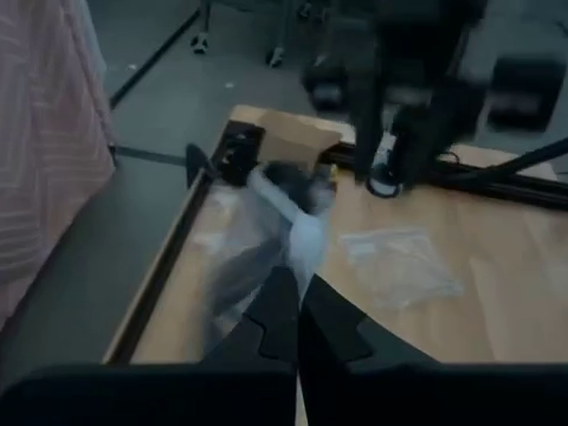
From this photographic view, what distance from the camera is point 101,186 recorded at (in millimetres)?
1418

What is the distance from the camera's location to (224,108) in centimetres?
233.3

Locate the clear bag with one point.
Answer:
(291, 263)

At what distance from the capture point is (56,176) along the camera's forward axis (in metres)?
1.245

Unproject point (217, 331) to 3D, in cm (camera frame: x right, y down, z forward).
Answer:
(-9.1, 16.0, 51.0)

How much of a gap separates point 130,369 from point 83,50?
4.699 feet

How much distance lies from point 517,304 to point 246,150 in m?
0.542

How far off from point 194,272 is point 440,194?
1.671 ft

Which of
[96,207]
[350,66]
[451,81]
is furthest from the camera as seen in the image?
[96,207]

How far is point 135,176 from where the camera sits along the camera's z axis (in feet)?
5.787

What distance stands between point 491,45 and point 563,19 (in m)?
1.611

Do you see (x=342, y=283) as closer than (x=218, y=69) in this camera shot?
Yes

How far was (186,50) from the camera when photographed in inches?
113.75

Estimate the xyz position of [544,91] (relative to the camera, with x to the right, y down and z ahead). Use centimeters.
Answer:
(17.0, -7.9, 25.8)

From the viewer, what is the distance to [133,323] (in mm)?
492

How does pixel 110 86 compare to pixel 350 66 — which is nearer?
pixel 350 66

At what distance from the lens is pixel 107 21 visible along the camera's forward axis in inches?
123.02

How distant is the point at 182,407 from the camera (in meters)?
0.035
